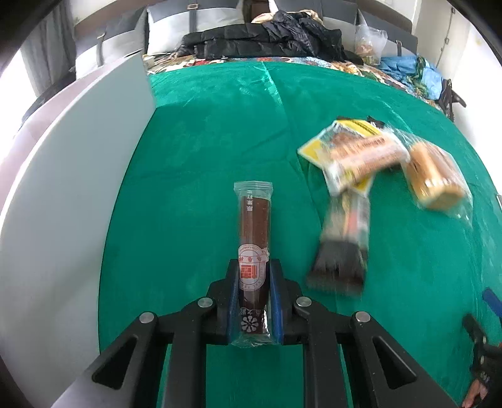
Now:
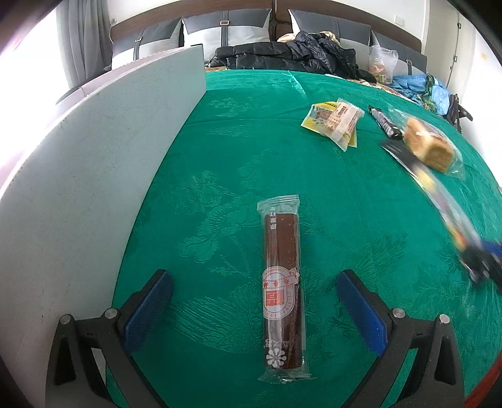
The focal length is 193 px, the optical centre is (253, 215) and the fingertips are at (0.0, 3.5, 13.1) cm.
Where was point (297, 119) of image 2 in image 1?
[270, 161]
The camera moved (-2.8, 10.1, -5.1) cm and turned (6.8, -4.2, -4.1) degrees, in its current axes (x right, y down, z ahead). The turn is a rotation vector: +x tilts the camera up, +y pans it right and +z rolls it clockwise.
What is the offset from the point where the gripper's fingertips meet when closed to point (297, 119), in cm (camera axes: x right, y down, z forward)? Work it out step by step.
Same point in image 1: (270, 161)
Lens distortion: too large to triangulate
Depth by eye ≈ 22.8 cm
Right of the camera ≈ 5.8 cm
Down from the camera ≈ -12.7 cm
From the fingertips = (right, down, depth) - fingertips = (5.8, -12.7, 22.8) - (0.0, 3.5, 13.1) = (5.8, -16.2, 9.7) cm
Would the fingertips close on that exact spot? no
